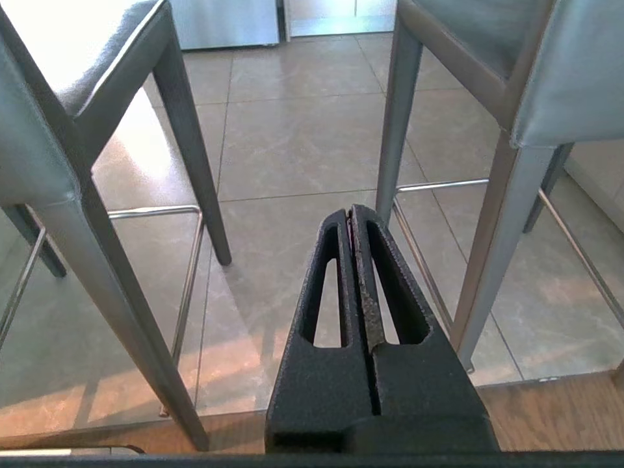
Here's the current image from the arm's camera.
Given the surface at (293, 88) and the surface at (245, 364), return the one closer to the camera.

The surface at (245, 364)

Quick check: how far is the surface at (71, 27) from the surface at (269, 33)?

1579 mm

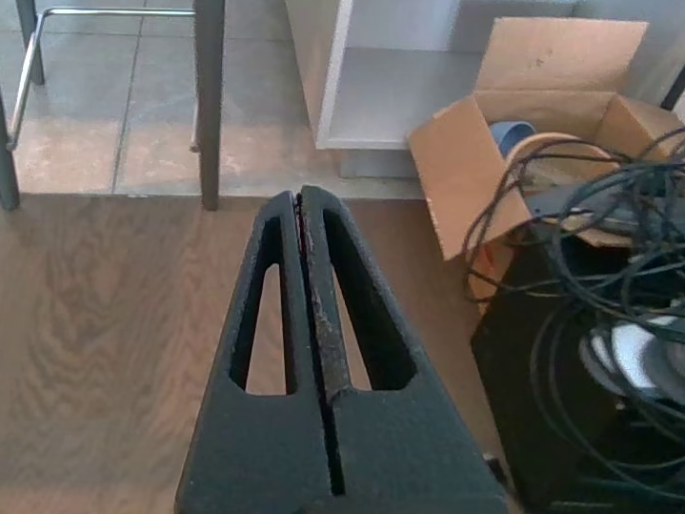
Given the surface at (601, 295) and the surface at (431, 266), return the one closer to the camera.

The surface at (601, 295)

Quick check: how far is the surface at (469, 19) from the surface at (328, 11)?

442 mm

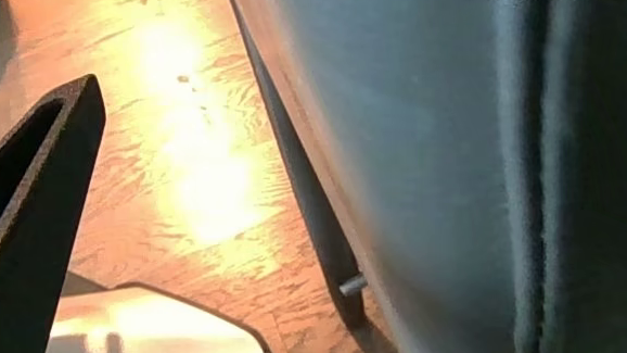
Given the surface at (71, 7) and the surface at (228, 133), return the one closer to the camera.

The surface at (228, 133)

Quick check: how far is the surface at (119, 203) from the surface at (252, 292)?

263 mm

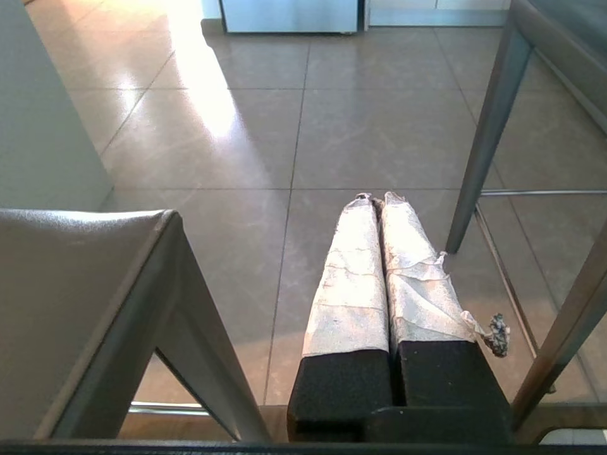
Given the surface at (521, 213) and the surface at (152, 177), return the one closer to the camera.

The surface at (521, 213)

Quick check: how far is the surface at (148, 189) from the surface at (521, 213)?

1005 mm

